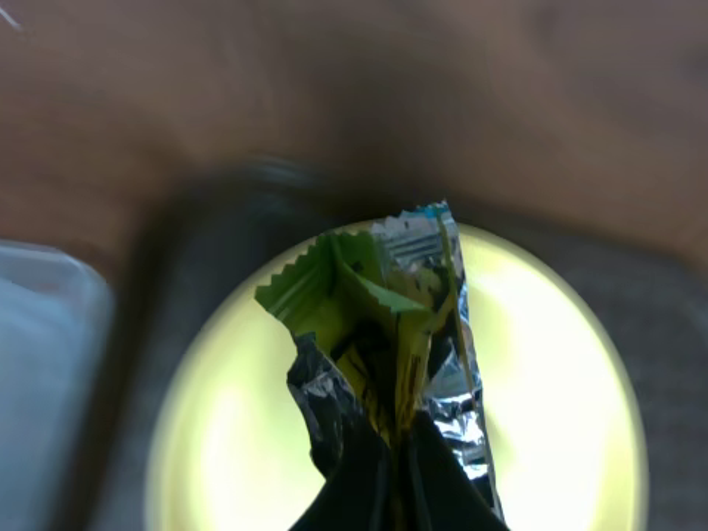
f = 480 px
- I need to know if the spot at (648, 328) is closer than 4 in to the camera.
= no
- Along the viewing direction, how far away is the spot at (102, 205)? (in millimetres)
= 189
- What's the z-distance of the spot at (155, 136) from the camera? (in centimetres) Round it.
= 20
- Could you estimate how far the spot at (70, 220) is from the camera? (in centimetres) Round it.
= 19
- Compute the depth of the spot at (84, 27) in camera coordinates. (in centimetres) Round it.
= 21
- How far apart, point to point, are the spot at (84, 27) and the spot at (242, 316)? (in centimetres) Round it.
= 14
